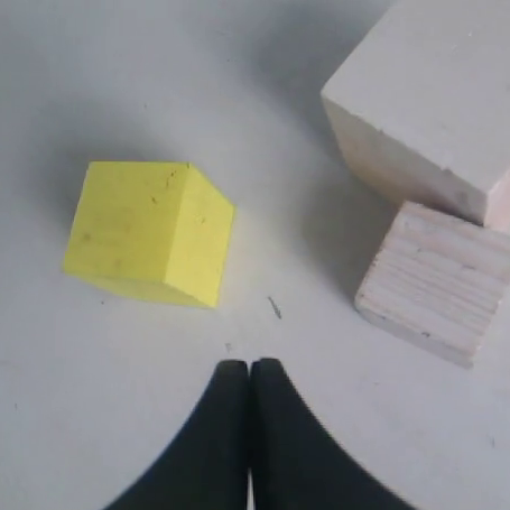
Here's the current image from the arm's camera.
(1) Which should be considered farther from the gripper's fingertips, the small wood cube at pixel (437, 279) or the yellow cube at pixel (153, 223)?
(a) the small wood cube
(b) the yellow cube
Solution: b
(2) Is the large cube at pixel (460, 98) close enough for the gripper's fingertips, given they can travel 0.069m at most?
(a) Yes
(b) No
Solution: b
